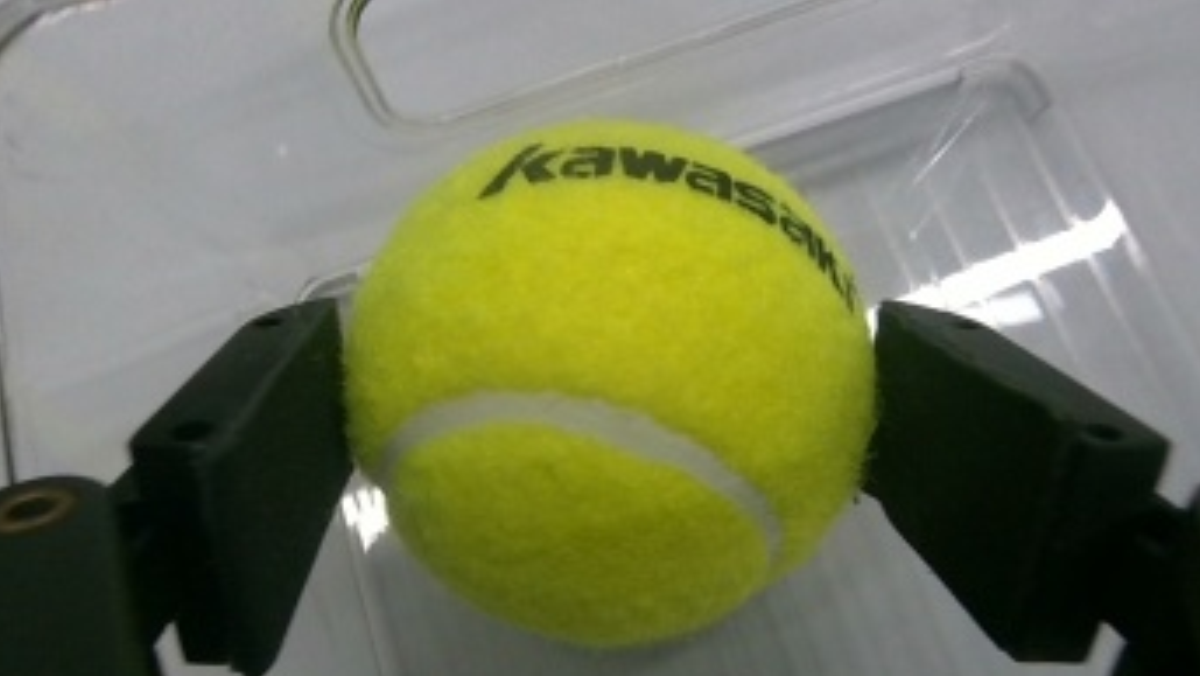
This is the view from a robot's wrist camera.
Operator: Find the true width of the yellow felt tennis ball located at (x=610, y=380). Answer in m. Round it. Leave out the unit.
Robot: 0.07
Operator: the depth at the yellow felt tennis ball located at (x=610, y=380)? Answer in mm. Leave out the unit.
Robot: 81
